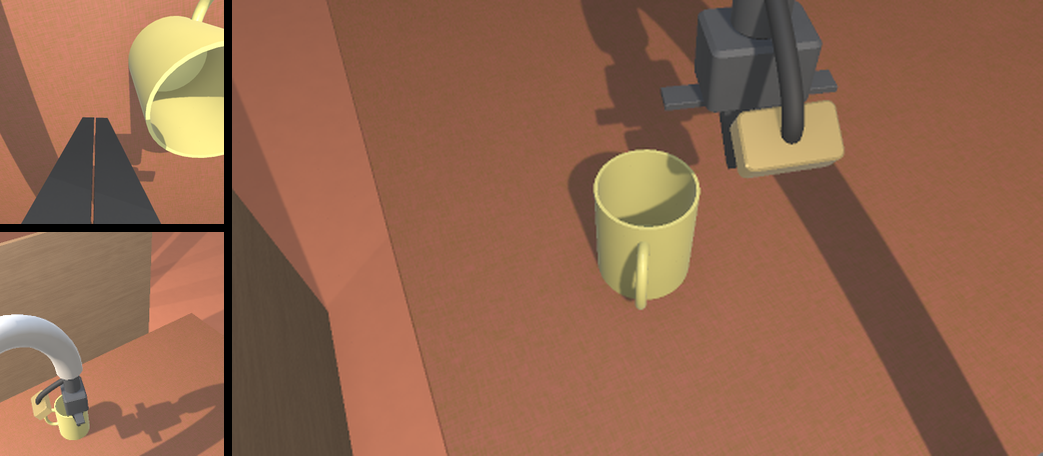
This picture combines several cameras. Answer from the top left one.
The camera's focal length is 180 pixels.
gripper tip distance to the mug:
14.8cm
